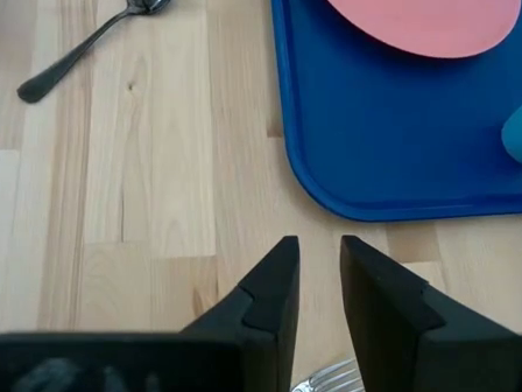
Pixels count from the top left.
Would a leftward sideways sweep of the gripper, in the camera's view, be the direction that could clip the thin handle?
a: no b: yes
b
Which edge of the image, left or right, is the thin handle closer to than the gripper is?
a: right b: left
b
